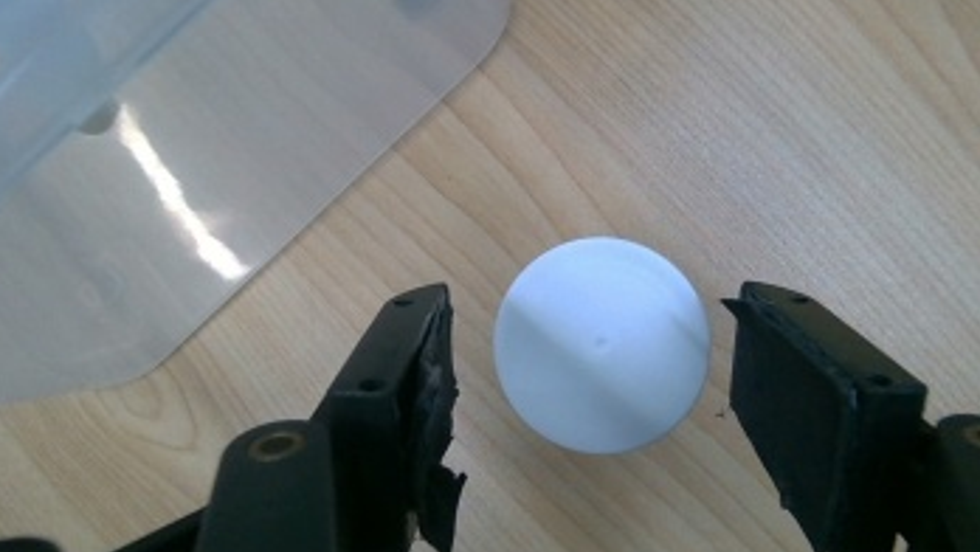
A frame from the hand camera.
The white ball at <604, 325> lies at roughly 0.113 metres from the camera.
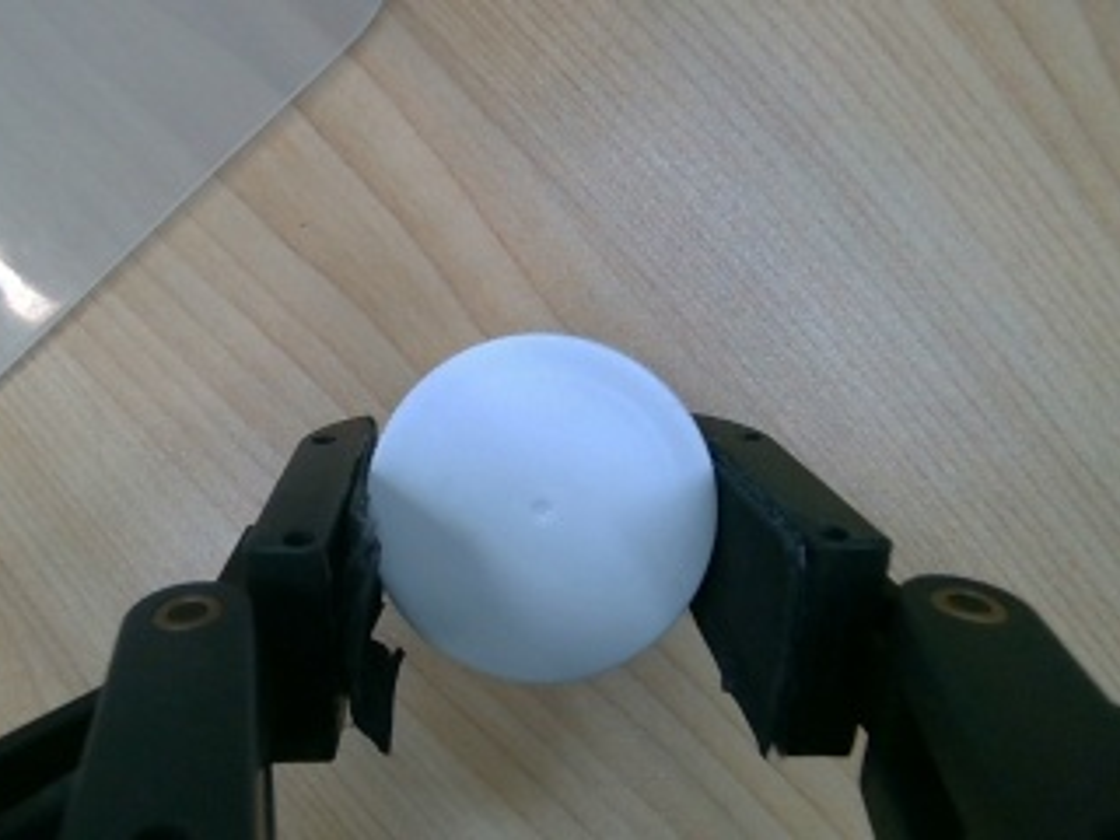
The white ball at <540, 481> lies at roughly 0.084 metres from the camera.
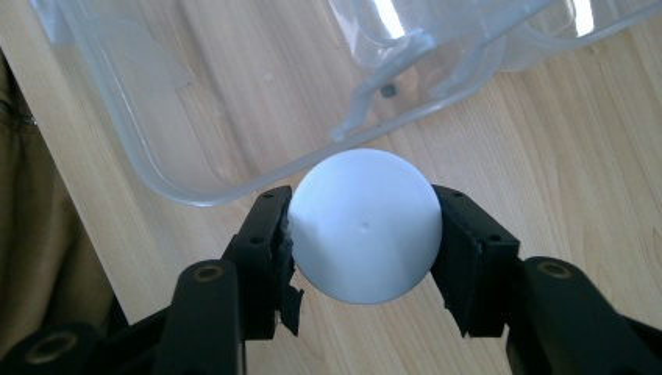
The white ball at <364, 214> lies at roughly 0.084 metres from the camera.
